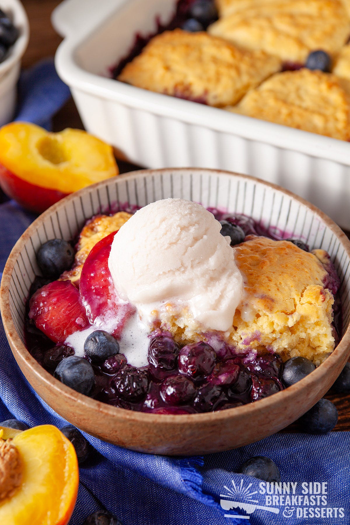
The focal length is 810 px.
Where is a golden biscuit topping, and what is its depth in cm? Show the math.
Position in the image: (198, 68)
Edges: (127, 65), (278, 70)
Size in pixels = √((278 − 127)² + (70 − 65)²) = 151 px
Actual size ≈ 8.4 cm
Depth = focal length × actual size ÷ size in pixels = 810 × 8.4 ÷ 151 = 45.1 cm
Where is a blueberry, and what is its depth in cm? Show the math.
Position in the image: (261, 469)
Edges: (243, 463), (280, 474)
Size in pixels = √((280 − 243)² + (474 − 463)²) = 39 px
Actual size ≈ 1.5 cm
Depth = focal length × actual size ÷ size in pixels = 810 × 1.5 ÷ 39 = 31.2 cm
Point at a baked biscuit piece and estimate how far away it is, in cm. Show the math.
Position in the image: (273, 303)
Edges: (162, 327), (336, 288)
Size in pixels = √((336 − 162)² + (327 − 288)²) = 178 px
Actual size ≈ 7.1 cm
Depth = focal length × actual size ÷ size in pixels = 810 × 7.1 ÷ 178 = 32.3 cm
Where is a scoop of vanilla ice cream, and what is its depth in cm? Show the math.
Position in the image: (177, 263)
Edges: (122, 225), (236, 306)
Size in pixels = √((236 − 122)² + (306 − 225)²) = 140 px
Actual size ≈ 5.5 cm
Depth = focal length × actual size ÷ size in pixels = 810 × 5.5 ÷ 140 = 31.8 cm
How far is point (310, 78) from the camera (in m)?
0.437
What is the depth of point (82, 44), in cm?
44.6
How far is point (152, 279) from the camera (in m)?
0.318
